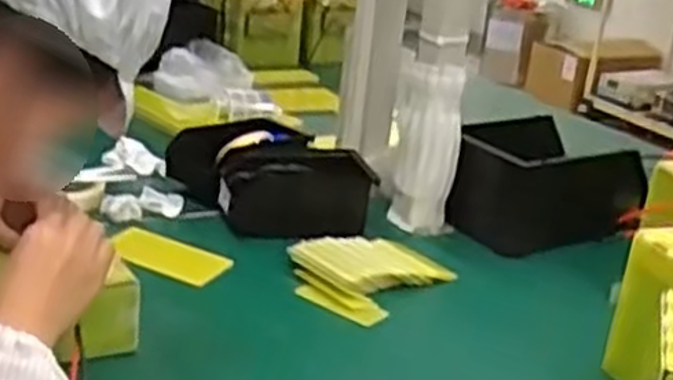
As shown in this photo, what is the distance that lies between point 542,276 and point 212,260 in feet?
1.236

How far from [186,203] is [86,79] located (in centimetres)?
41.4

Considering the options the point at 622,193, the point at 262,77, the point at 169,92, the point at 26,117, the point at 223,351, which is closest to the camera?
the point at 26,117

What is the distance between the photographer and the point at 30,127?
762mm

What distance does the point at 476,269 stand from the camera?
1.124 meters

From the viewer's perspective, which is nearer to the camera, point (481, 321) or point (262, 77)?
point (481, 321)

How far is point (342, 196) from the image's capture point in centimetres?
112.9

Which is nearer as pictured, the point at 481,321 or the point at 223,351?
the point at 223,351

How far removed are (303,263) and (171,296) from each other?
0.498ft

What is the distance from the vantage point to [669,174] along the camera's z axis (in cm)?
106.0

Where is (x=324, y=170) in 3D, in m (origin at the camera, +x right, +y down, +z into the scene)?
(-0.015, -0.022, 1.133)

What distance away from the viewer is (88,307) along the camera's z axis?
813 mm

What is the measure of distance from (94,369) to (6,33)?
0.283 m

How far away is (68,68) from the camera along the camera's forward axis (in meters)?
0.766

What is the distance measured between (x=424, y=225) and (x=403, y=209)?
1.39 inches

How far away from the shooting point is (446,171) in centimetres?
117.7

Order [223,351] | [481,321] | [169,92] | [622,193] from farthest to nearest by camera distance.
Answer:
1. [169,92]
2. [622,193]
3. [481,321]
4. [223,351]

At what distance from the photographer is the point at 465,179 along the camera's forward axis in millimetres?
1211

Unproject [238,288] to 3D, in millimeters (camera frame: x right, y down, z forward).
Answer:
(-103, 104, 1016)

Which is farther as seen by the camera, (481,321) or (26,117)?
(481,321)

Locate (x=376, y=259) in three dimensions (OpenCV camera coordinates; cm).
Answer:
(4.4, 7.7, 107.5)

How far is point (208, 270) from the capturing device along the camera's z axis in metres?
1.044

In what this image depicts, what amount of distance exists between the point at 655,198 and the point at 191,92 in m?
0.904
